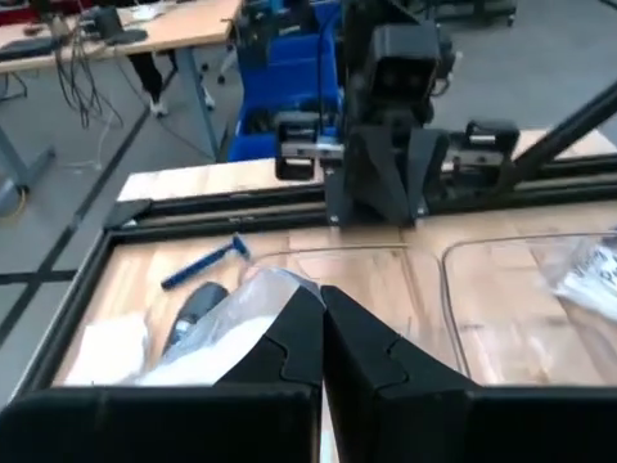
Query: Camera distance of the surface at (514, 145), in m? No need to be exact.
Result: 0.32 meters
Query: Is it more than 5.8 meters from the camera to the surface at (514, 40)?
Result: no
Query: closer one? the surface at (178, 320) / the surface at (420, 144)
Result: the surface at (420, 144)
